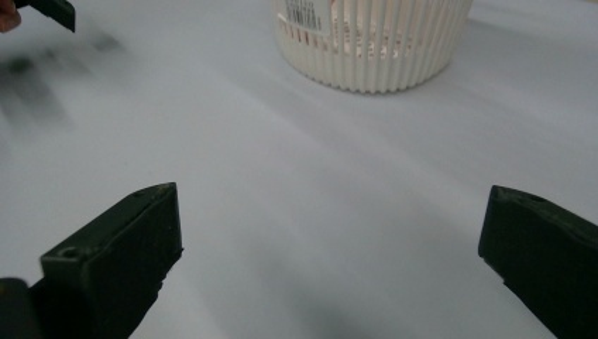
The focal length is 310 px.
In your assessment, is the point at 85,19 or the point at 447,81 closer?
the point at 447,81

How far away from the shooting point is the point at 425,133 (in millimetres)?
196

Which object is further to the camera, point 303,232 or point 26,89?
point 26,89

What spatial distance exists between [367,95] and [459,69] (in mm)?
75

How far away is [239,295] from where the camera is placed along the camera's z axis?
0.145 metres

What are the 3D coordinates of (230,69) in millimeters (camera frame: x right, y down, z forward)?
(-59, -86, 266)

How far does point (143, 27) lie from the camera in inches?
13.42

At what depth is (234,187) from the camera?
18.6 centimetres

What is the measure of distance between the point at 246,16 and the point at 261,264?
10.92 inches

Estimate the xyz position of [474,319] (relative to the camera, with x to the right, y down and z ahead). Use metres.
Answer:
(0.074, 0.063, 0.128)

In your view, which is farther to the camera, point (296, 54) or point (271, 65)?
point (271, 65)

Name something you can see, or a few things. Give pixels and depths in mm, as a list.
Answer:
- basket wall [374,43]: 191 mm

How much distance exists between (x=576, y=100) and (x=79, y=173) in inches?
13.24

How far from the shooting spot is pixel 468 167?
0.176m

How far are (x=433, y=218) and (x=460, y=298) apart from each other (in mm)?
40

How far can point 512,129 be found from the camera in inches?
7.50

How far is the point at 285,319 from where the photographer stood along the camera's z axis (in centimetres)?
13.7

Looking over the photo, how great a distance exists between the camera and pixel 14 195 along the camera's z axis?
20.4cm
